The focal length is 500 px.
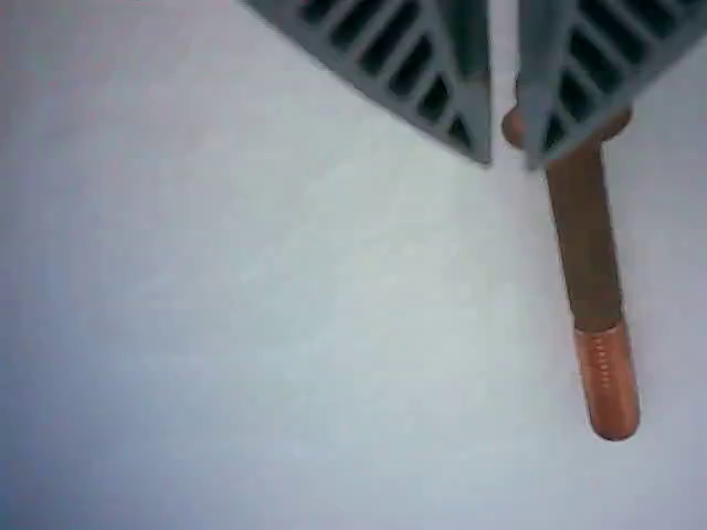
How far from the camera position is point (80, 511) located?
153mm

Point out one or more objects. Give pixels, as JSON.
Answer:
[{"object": "bolt", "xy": [591, 287]}, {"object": "paper", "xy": [222, 332]}]
